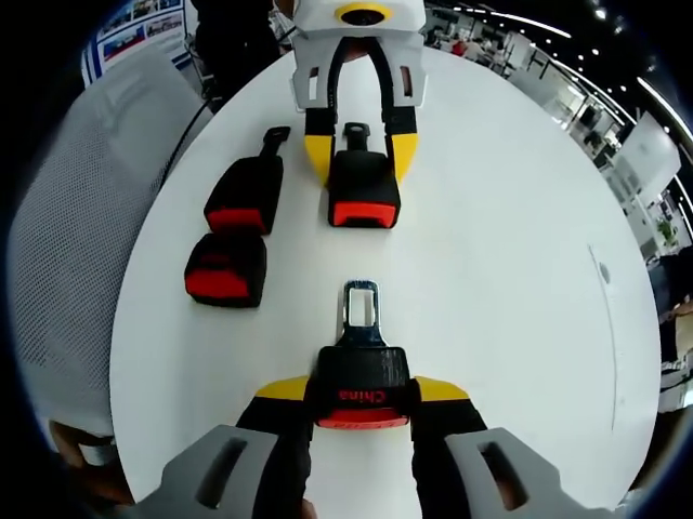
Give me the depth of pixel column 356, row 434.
11.8 cm

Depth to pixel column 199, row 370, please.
12.2 cm

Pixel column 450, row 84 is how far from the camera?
42.2 cm

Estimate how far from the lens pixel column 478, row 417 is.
6.5 cm

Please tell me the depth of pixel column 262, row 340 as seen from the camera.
13.8 cm

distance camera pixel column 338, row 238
17.5 cm

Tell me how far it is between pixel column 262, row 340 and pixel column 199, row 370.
5.5 cm

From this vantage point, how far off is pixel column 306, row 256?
16.6 cm

